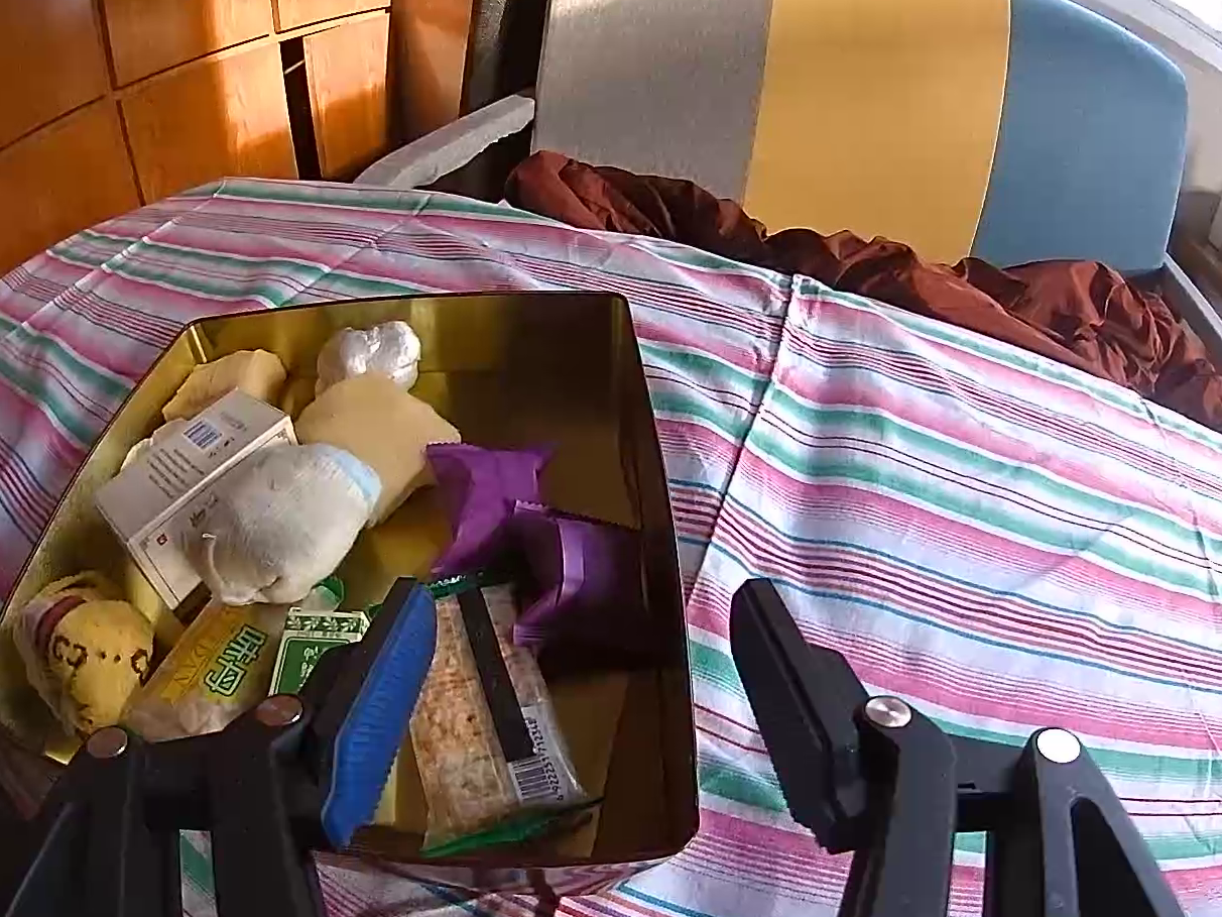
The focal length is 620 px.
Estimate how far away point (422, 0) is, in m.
1.14
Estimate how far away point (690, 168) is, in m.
0.92
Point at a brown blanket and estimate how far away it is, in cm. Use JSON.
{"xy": [1074, 313], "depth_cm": 47.4}
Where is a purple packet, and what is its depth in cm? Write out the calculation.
Position in the image: (480, 481)
Endpoints: (488, 449), (493, 558)
Span in the image = sqrt((493 - 488)**2 + (558 - 449)**2) = 109 px
Actual span ~ 4.7 cm
Depth = focal length * actual span / span in the image = 620 * 4.7 / 109 = 26.7 cm
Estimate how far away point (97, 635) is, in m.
0.17
